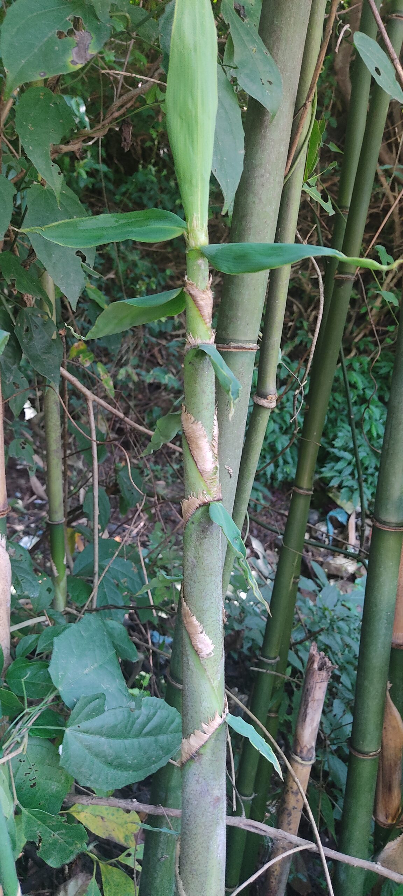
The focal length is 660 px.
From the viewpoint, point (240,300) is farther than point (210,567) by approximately 13 cm.
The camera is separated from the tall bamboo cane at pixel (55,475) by 117 cm.
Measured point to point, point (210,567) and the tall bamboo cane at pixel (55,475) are 68 cm apart.
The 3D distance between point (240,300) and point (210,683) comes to 37 cm.
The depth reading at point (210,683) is 55 cm.
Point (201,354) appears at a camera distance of 51 cm.
